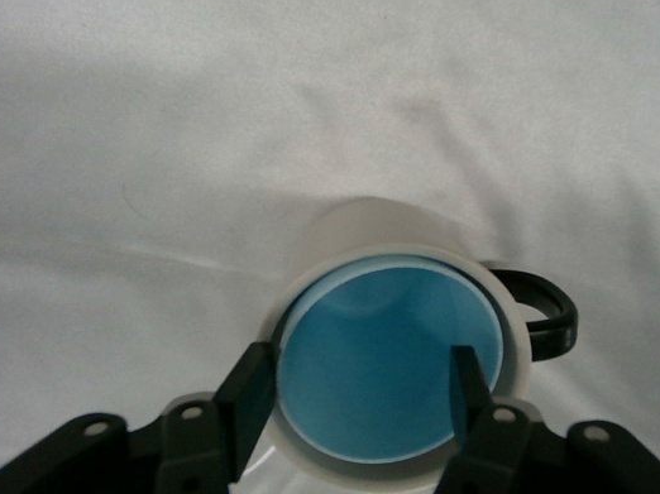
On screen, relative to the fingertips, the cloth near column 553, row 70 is higher.
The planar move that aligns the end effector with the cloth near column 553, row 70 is 9 cm right and 12 cm up.
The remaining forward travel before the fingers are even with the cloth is 8 cm.
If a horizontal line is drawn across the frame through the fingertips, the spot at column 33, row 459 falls below it.
